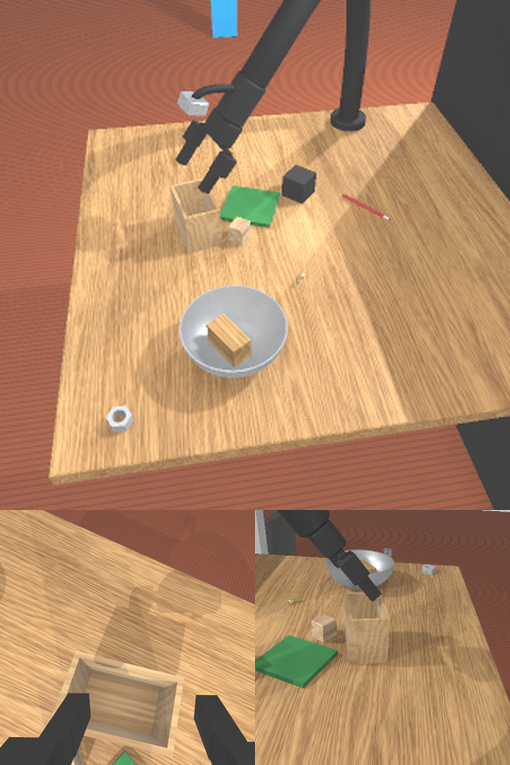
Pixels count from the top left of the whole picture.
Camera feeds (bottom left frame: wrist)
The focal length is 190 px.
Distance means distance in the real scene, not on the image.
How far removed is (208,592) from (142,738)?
0.26 m

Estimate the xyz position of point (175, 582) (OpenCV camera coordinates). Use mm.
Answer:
(82, -93, 327)

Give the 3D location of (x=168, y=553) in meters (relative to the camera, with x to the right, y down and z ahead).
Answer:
(0.263, -0.539, 1.236)

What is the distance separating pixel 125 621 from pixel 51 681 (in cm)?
13.2

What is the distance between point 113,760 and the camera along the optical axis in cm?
23.4

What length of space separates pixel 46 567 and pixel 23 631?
0.377ft

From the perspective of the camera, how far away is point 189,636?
294mm

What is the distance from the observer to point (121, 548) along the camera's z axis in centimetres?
34.6

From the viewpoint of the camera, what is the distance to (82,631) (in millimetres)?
289

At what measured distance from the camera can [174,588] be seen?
0.32 metres

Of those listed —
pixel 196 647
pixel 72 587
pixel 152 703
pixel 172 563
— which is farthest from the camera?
pixel 172 563

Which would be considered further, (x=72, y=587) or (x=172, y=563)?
(x=172, y=563)

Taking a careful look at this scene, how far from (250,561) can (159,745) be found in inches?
57.87

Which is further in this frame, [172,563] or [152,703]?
[172,563]

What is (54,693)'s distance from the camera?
258mm

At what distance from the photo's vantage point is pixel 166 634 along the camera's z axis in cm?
29.4

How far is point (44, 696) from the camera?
256mm
